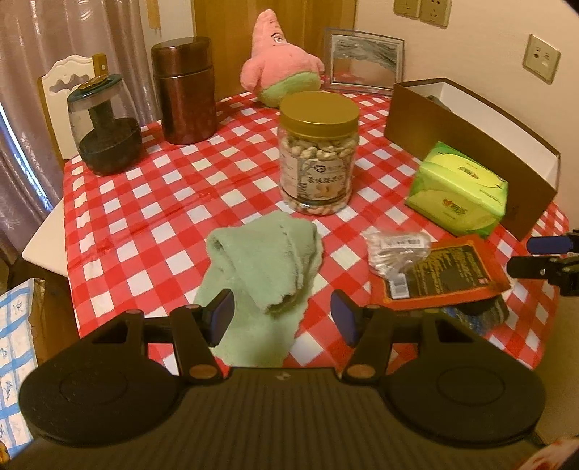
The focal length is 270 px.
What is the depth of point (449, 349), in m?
0.061
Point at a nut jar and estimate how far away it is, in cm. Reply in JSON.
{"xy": [318, 152], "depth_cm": 28.3}
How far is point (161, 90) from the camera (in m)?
0.392
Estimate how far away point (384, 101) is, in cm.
62.3
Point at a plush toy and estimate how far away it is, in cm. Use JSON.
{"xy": [279, 62], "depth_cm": 47.8}
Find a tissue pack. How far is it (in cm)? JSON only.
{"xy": [458, 188], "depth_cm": 28.4}
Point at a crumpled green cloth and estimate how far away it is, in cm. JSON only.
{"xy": [264, 260], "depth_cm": 23.9}
